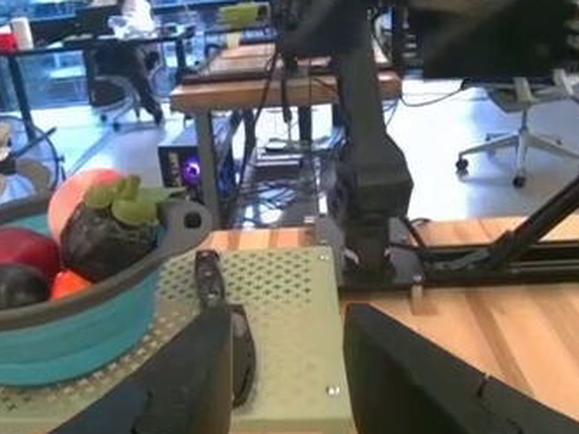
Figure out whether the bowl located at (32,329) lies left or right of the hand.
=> left
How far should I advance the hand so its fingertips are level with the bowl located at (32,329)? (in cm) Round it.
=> approximately 19cm
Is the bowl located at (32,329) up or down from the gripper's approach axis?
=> down
